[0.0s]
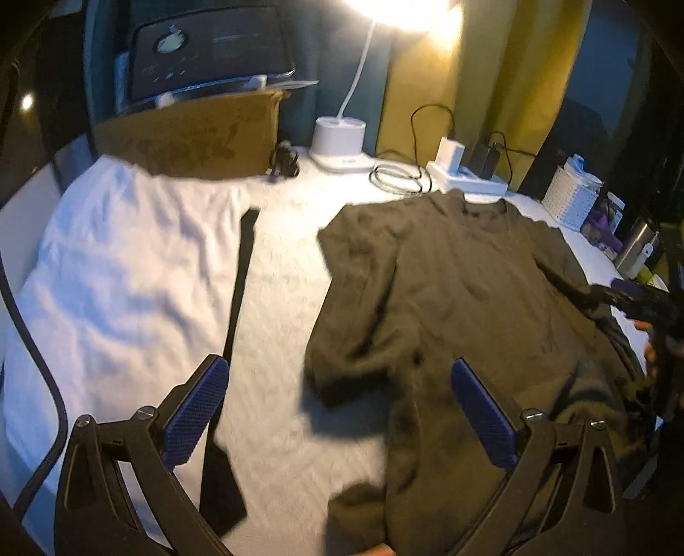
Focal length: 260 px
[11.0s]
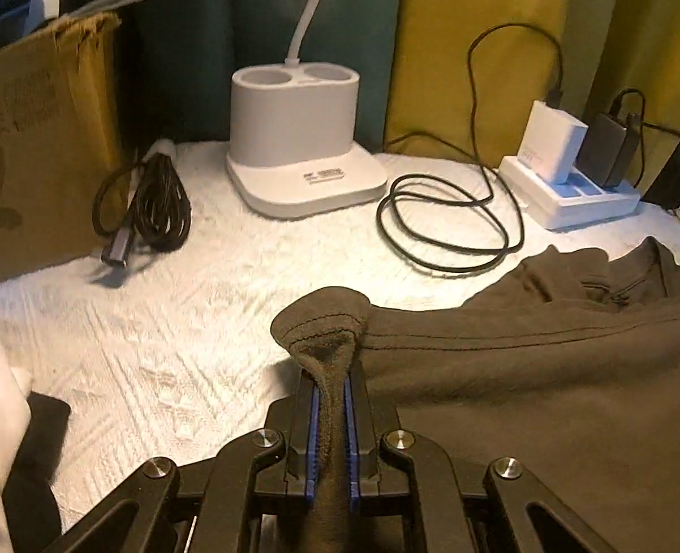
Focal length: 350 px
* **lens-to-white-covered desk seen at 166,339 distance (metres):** 0.14
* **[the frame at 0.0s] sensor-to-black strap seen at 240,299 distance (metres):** 0.21
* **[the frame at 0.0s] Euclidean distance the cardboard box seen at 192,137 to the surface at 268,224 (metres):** 0.17
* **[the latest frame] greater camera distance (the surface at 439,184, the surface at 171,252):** surface at 439,184
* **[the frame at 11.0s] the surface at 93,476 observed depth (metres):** 0.09
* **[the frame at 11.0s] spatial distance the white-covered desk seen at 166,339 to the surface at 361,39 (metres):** 0.23
